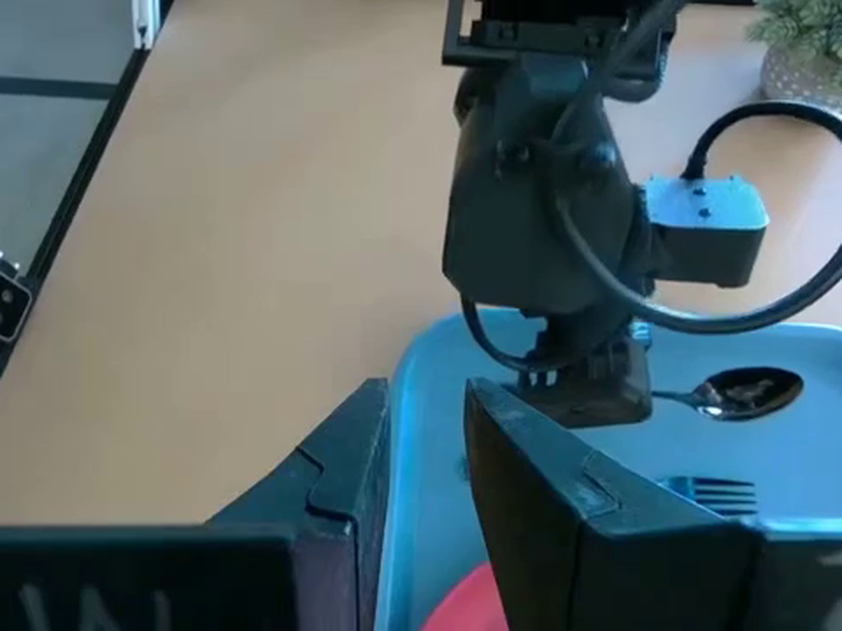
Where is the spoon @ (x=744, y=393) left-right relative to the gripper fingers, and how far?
Right 18.4 centimetres
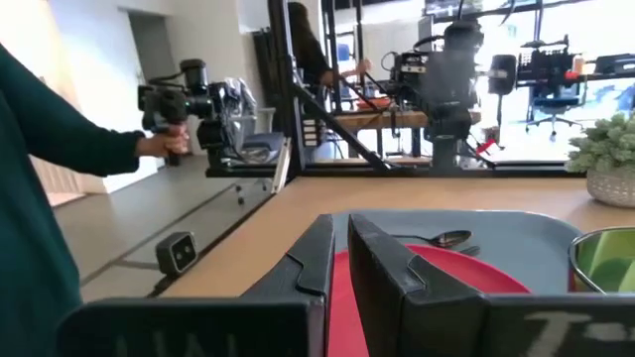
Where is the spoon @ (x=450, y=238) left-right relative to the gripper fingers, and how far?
Right 18.3 centimetres
